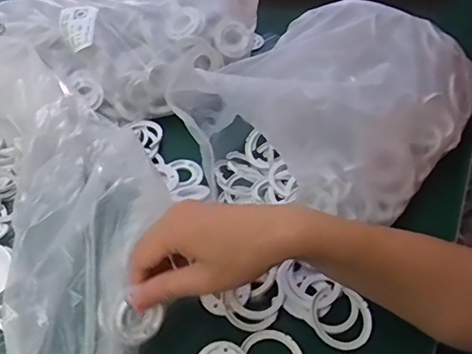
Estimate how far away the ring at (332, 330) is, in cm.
39.9
